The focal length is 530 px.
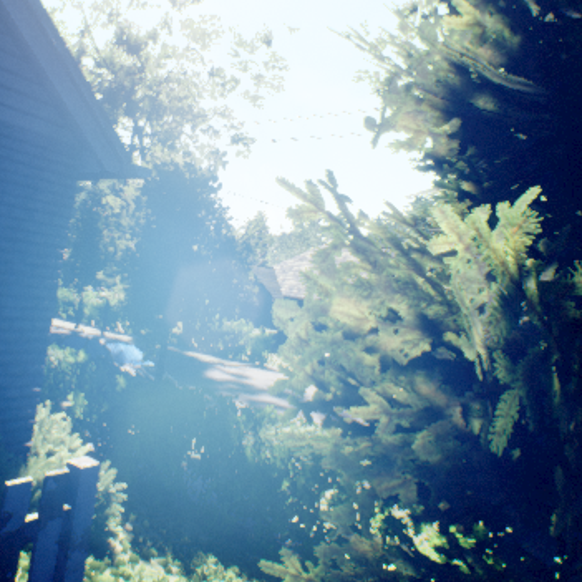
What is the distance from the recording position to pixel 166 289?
12433 mm

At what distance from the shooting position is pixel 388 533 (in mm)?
6854

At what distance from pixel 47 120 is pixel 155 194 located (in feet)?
23.8

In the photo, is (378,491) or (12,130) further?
(12,130)

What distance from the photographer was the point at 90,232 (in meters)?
29.3

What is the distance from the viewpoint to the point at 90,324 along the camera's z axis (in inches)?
1307

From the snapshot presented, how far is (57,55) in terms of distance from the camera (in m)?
4.74

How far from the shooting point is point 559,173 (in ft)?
13.8

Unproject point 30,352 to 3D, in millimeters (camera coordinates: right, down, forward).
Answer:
(-2843, 664, 5604)

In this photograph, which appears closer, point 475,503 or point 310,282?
point 310,282

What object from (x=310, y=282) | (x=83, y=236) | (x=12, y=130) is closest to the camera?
(x=310, y=282)

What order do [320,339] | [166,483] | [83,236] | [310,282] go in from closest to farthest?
[310,282]
[320,339]
[166,483]
[83,236]

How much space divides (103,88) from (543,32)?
104 feet

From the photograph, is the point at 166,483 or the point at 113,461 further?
the point at 113,461

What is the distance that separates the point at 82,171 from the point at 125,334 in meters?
26.4

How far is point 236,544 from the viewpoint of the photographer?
8400 millimetres

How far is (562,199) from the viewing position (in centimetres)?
438

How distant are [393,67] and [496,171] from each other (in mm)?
1301

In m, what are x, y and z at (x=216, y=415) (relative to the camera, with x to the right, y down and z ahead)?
(-1.21, 1.85, 8.56)

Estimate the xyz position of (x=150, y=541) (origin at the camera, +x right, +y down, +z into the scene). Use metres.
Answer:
(-1.75, 2.93, 6.79)

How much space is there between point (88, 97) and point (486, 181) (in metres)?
3.90

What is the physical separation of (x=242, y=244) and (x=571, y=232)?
31.7 feet

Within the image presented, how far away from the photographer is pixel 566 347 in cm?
273
